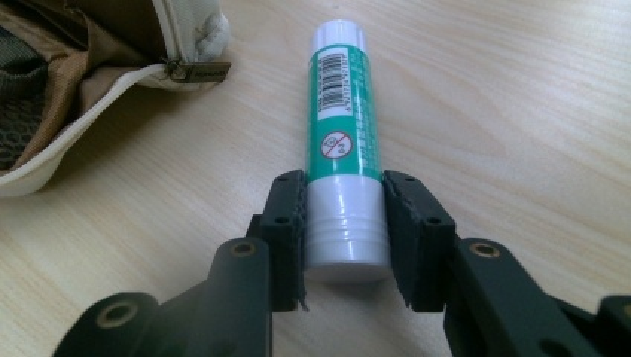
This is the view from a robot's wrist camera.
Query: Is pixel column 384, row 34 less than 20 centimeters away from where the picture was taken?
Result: yep
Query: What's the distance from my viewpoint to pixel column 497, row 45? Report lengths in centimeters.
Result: It's about 16.0 centimeters away.
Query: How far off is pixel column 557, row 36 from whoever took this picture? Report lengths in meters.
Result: 0.163 meters, roughly.
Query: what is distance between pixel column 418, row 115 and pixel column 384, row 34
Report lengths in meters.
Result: It comes to 0.053 meters.
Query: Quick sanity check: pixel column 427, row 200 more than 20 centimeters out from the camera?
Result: nope
